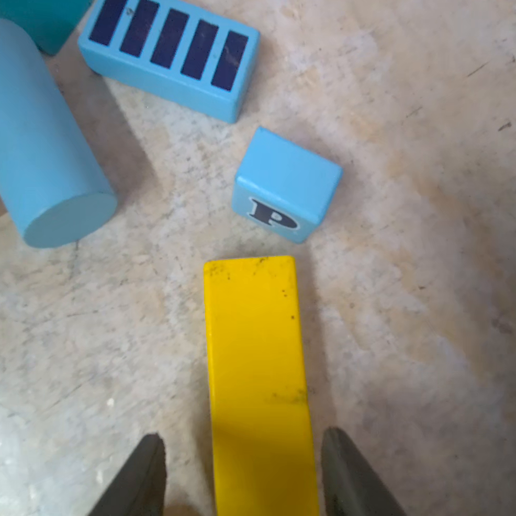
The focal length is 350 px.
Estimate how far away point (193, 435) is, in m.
0.117
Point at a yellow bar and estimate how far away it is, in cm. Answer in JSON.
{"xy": [262, 437], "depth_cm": 10.6}
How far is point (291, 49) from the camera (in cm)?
14.1
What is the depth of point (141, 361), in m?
0.119
